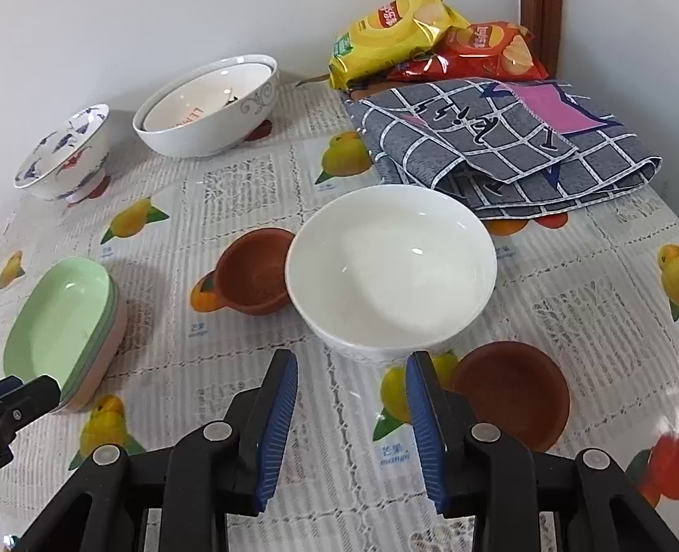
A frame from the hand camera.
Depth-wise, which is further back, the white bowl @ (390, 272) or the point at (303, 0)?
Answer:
The point at (303, 0) is farther.
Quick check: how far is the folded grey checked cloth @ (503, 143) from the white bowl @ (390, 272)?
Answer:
Roughly 7 in.
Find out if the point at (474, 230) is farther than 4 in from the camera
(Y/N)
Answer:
Y
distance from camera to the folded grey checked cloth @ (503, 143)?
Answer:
The folded grey checked cloth @ (503, 143) sits about 12 in away.
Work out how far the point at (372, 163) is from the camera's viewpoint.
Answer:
About 14 in.
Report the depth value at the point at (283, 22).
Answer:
It's 18 in away.
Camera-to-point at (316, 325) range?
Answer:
Somewhere near 8 in.
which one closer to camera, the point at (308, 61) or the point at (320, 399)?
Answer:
The point at (320, 399), by the look of it.
